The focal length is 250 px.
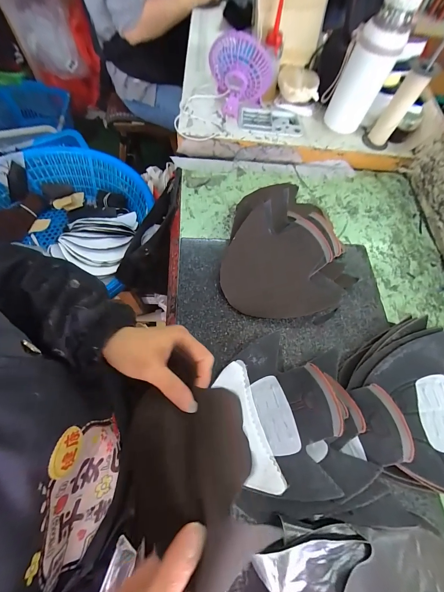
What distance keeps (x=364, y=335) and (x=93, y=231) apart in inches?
24.87

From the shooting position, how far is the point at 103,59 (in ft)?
2.521

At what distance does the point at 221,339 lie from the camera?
36.6 cm

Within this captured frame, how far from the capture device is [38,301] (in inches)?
10.43

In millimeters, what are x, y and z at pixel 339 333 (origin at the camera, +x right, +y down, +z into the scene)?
(183, 58, 390)

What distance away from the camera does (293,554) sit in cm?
25.7

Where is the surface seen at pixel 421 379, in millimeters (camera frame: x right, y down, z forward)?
(256, 108, 322)

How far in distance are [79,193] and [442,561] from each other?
1069 mm

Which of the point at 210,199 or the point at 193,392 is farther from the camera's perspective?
the point at 210,199

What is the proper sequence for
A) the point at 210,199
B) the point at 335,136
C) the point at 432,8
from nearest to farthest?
the point at 210,199, the point at 335,136, the point at 432,8

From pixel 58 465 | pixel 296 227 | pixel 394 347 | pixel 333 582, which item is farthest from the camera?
pixel 296 227

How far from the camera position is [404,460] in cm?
28.3

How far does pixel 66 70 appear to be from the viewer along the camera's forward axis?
121.6 centimetres

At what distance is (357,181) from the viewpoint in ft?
1.874

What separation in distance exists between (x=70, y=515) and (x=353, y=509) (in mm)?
299

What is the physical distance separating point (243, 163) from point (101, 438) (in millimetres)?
566

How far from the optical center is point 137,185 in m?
0.739

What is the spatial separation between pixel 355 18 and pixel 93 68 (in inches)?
46.10

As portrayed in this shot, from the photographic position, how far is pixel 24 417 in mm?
191

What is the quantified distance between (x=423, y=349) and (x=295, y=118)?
564mm

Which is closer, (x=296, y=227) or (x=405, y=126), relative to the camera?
(x=296, y=227)

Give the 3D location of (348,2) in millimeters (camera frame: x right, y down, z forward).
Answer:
(254, -592, 505)

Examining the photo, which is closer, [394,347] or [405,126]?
[394,347]
